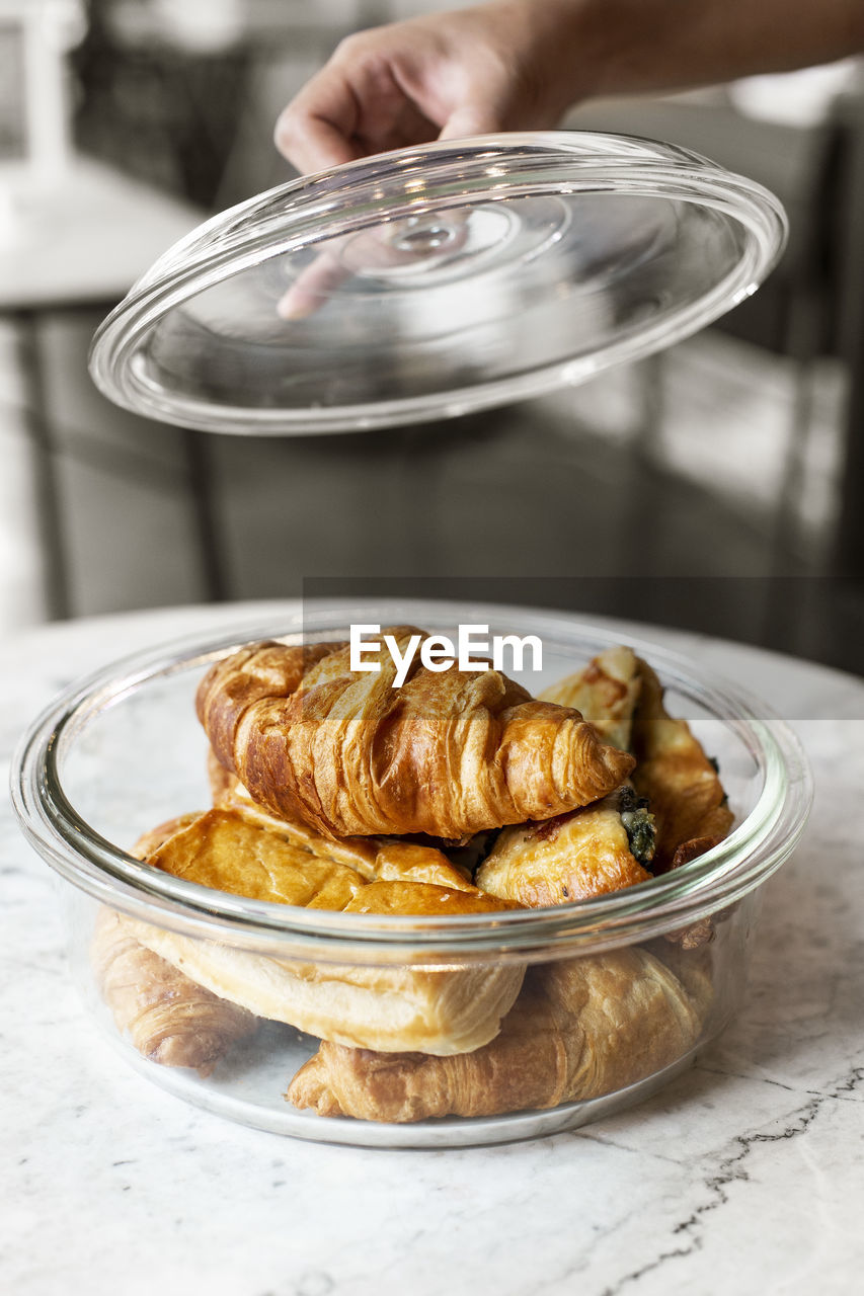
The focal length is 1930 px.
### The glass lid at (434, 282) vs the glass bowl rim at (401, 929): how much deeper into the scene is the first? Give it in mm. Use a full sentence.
How much farther the glass lid at (434, 282) is than the glass bowl rim at (401, 929) from the camera: 215 millimeters.

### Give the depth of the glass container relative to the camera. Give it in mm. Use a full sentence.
The photo places the glass container at a depth of 559 millimeters.

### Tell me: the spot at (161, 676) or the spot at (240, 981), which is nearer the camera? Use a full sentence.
Of the spot at (161, 676) and the spot at (240, 981), nearest the camera position is the spot at (240, 981).

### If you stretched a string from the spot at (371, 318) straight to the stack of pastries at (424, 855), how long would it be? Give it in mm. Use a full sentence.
Measured in 3D, the distance from the spot at (371, 318) to the stack of pastries at (424, 855) is 261 millimeters.

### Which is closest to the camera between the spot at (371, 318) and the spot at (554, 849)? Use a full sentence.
Depth-wise, of the spot at (371, 318) and the spot at (554, 849), the nearer is the spot at (554, 849).

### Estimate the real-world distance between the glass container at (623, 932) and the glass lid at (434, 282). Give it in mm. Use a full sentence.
A string stretched from the glass container at (623, 932) to the glass lid at (434, 282) would measure 310 millimeters.

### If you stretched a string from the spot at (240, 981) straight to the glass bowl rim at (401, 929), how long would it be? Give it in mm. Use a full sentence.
In the real scene, the spot at (240, 981) and the glass bowl rim at (401, 929) are separated by 55 millimeters, point to point.

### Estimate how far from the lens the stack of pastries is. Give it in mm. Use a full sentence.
Relative to the camera, the stack of pastries sits at a depth of 617 millimeters.

